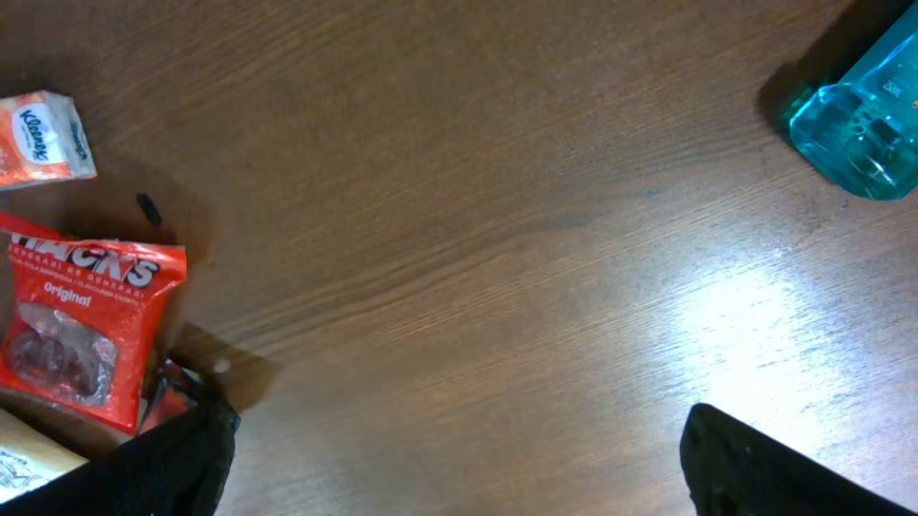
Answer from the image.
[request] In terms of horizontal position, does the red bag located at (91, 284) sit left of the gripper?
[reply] Yes.
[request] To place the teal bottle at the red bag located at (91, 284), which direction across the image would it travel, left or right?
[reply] Left.
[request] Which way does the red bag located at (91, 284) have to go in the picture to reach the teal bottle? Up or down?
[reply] Up.
